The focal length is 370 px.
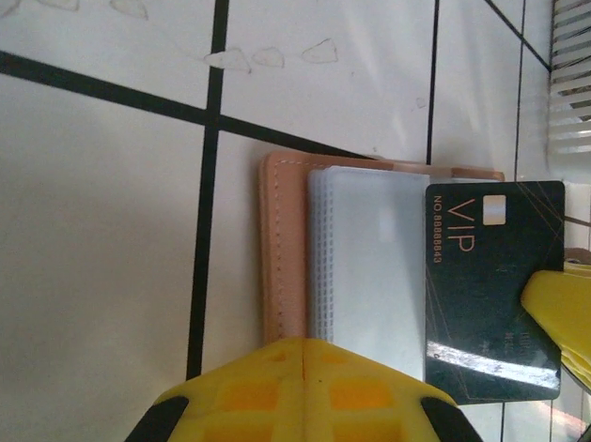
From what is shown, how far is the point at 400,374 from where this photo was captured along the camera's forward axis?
0.236ft

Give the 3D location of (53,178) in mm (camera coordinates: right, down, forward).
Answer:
(-45, -8, 68)

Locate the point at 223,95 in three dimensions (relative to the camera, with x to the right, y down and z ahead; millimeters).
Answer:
(-18, -31, 91)

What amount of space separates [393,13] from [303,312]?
0.112 meters

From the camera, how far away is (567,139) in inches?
9.68

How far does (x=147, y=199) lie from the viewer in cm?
8.0

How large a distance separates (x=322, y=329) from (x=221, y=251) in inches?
1.34

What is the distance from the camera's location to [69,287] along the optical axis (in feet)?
0.230

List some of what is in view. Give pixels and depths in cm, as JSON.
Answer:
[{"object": "black VIP card", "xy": [492, 286], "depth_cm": 13.9}]

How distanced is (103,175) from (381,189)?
0.246 feet

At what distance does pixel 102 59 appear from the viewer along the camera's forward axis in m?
0.073

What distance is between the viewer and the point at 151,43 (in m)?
0.079

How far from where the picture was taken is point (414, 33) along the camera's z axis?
5.75 inches

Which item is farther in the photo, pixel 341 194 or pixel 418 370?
pixel 418 370

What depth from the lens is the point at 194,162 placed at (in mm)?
86

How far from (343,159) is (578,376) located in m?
0.132

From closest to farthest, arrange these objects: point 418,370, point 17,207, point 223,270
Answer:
1. point 17,207
2. point 223,270
3. point 418,370
